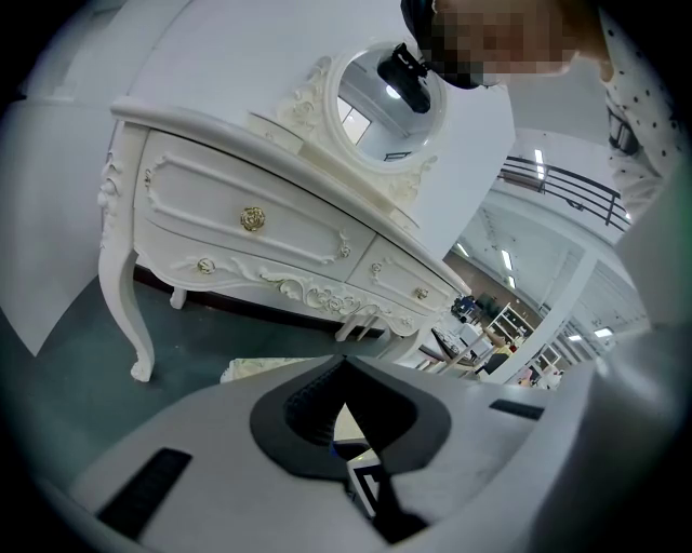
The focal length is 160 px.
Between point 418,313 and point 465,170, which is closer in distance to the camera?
point 418,313

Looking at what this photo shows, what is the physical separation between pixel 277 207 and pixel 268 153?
0.228 ft

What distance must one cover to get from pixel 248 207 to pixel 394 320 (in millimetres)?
414

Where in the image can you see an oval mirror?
(384, 103)

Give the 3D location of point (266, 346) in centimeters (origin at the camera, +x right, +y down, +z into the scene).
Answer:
(-39.1, 35.0, 73.8)

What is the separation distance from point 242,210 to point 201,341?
0.71 metres

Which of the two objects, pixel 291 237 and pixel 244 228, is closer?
pixel 244 228

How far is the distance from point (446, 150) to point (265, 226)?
868 mm

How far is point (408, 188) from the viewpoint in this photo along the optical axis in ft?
2.07

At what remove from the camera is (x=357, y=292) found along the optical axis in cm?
35.2

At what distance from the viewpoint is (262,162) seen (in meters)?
0.15

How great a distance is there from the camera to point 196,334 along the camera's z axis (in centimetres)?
55.0

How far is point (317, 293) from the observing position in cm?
31.2

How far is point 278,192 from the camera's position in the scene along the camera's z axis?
18.6 cm

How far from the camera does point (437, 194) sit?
2.328 feet

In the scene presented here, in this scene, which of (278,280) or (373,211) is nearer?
(373,211)

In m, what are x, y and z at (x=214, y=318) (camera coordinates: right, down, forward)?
(-0.634, 0.204, 0.664)

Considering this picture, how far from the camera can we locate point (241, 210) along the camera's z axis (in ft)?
0.58
